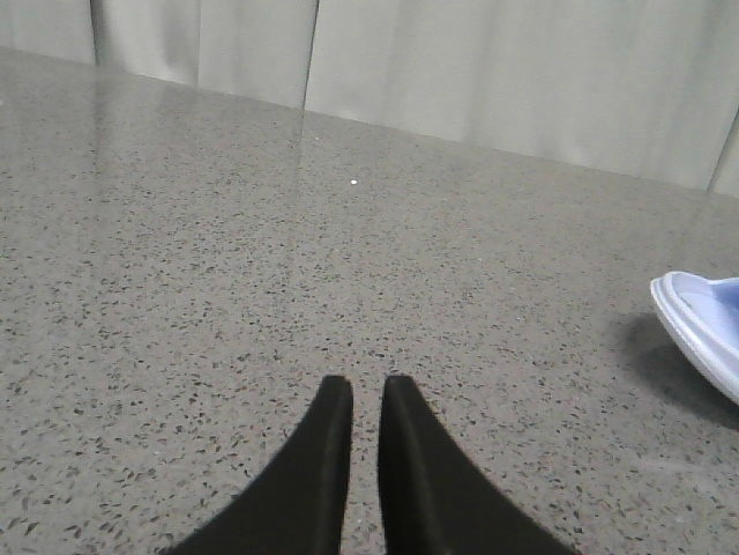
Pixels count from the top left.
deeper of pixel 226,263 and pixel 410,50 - Pixel 410,50
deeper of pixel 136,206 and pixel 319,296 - Pixel 136,206
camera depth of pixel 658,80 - 57.1 cm
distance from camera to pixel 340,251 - 34.0 cm
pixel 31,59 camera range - 62.2 cm
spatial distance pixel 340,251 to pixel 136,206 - 12.7 cm
